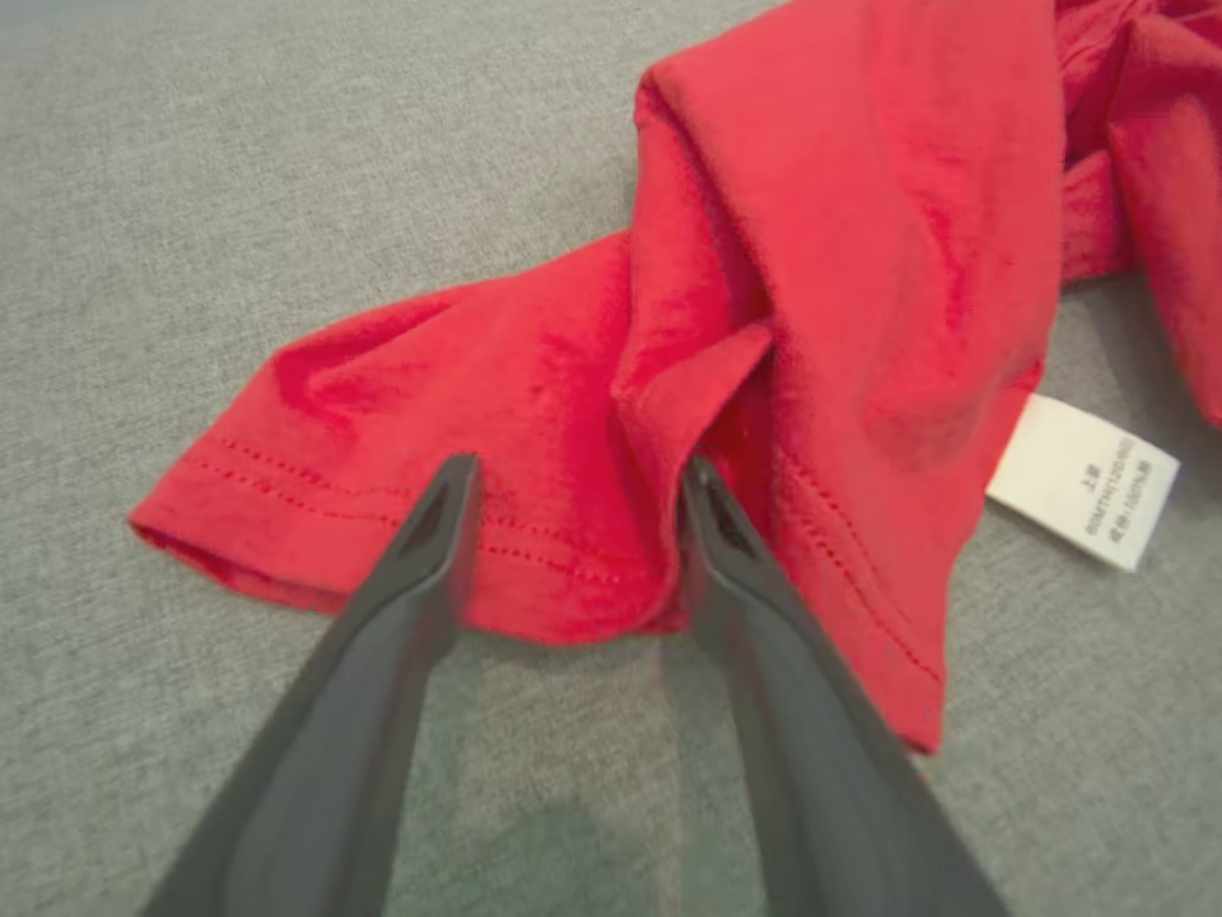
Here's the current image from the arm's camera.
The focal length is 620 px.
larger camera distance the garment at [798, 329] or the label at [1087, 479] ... label
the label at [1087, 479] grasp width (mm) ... 31
